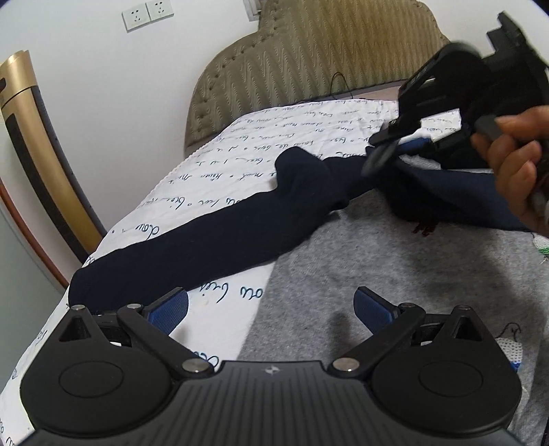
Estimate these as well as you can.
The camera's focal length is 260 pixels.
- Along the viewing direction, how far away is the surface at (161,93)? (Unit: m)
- Its depth is about 0.726 meters.
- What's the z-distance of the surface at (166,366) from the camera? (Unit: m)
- I'd estimate 0.061 meters.
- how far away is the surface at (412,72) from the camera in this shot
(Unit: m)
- Roughly 1.137 meters.
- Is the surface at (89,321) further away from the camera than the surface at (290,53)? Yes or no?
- No
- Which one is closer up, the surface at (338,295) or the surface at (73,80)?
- The surface at (338,295) is nearer.
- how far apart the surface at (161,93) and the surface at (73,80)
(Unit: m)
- Around 0.331 meters, point to point.
